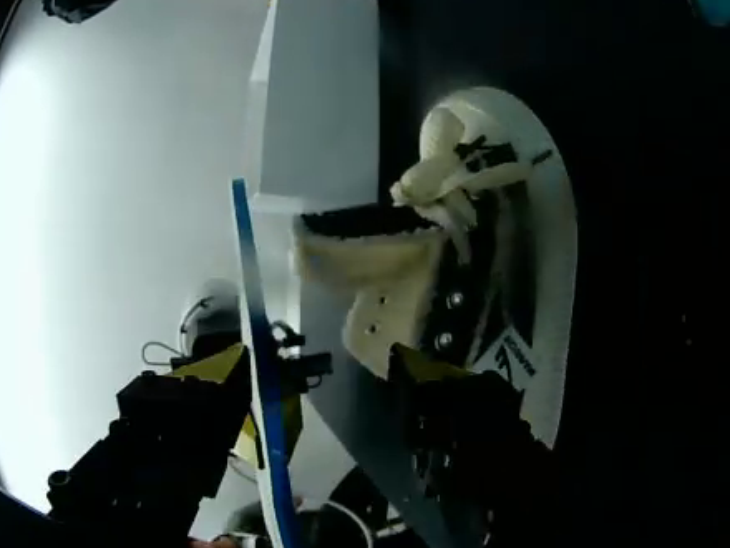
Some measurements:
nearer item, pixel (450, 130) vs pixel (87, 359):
Pixel (450, 130).
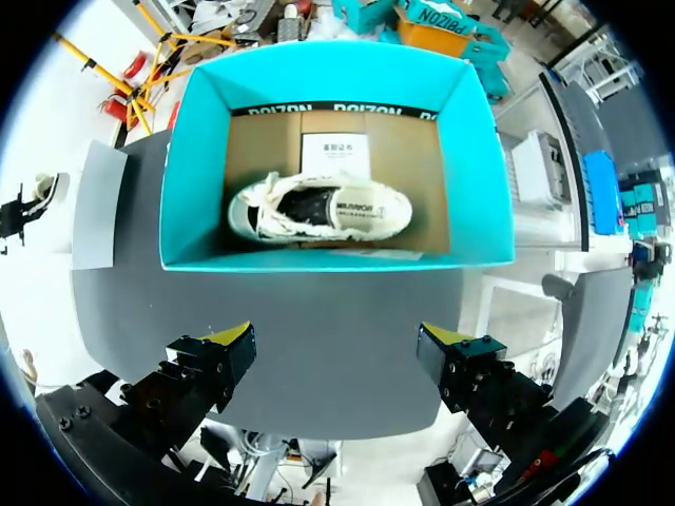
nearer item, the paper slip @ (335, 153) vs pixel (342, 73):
Pixel (342, 73).
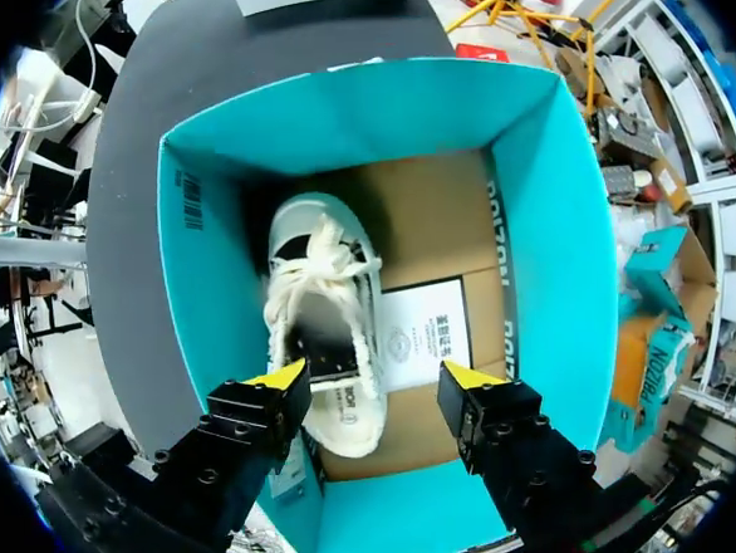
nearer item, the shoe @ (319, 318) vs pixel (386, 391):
The shoe @ (319, 318).
